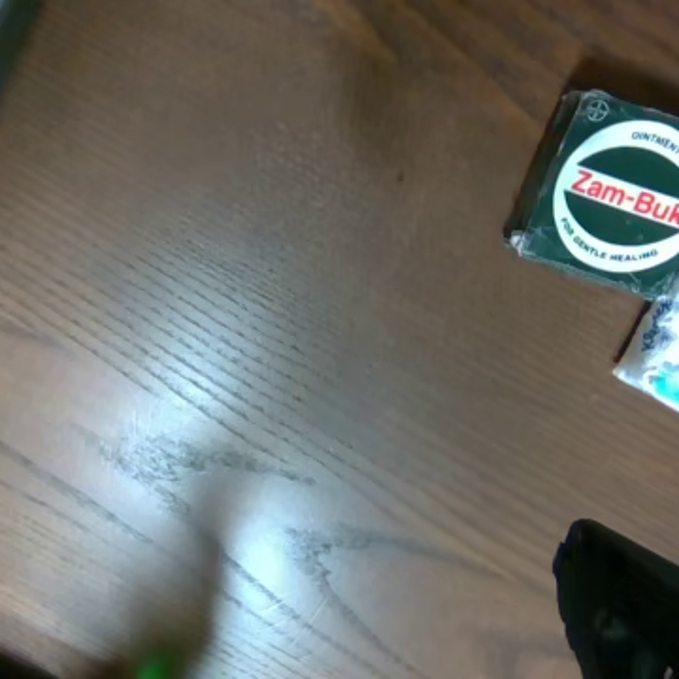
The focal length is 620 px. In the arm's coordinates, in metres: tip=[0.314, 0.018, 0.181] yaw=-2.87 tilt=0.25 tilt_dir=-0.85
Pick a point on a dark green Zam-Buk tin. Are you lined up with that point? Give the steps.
Dark green Zam-Buk tin: pixel (634, 168)
Spot straight below the gripper: (298, 317)
Offset right in the picture ≈ 0.124 m
Offset up in the picture ≈ 0.066 m
Picture right, in the arm's axes = (cos(yaw), sin(yaw)) = (cos(-2.87), sin(-2.87)) = (-0.963, -0.268)
Picture up, in the arm's axes = (-sin(yaw), cos(yaw)) = (0.268, -0.963)
Move = offset right × picture right + offset up × picture up = 0.124 × (-0.963, -0.268) + 0.066 × (0.268, -0.963) = (-0.102, -0.097) m
Goal = tip + move = (0.314, 0.018) + (-0.102, -0.097) = (0.212, -0.079) m
Distance to move = √((-0.102)² + (-0.097)²) = 0.141 m
Lined up (within 0.02 m)? 0.141 ≥ 0.02, so no
